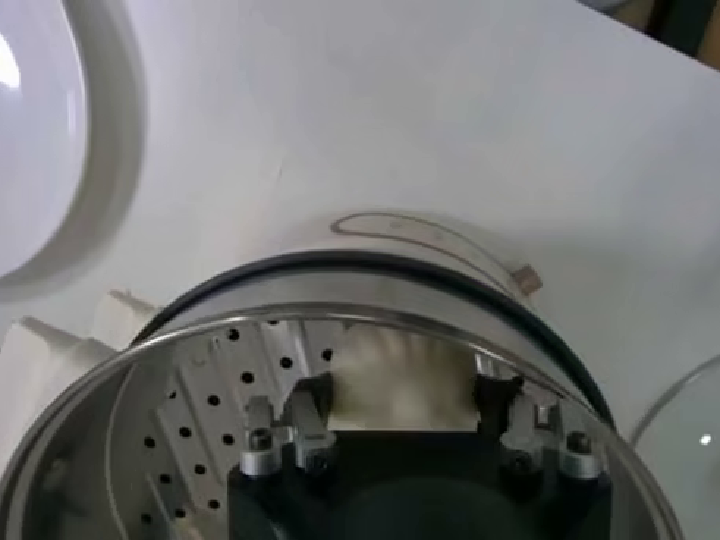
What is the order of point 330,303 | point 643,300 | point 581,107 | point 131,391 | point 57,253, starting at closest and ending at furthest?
1. point 330,303
2. point 131,391
3. point 581,107
4. point 643,300
5. point 57,253

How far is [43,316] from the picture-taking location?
42.9 centimetres

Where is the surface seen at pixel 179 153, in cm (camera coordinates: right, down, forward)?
(-13.6, -8.8, 37.4)

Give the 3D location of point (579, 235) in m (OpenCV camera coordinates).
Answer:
(0.168, -0.026, 0.364)

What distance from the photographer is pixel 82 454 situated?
0.845 ft

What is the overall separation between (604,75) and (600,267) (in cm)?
14.0

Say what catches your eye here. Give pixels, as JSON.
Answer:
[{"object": "off-white baozi", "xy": [405, 374]}]

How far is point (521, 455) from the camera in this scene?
0.483ft

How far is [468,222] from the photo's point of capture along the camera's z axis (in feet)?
1.211

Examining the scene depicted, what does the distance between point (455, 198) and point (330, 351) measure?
0.168 metres

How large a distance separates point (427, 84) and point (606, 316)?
22.8cm

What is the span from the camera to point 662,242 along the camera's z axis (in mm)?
360

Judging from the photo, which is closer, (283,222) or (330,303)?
(330,303)

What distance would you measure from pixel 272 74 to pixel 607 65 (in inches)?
9.25

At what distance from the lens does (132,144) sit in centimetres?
37.5

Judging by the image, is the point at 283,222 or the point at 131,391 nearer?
the point at 131,391

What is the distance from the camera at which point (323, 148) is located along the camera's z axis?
0.363 m

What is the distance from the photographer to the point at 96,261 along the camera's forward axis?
0.408 meters
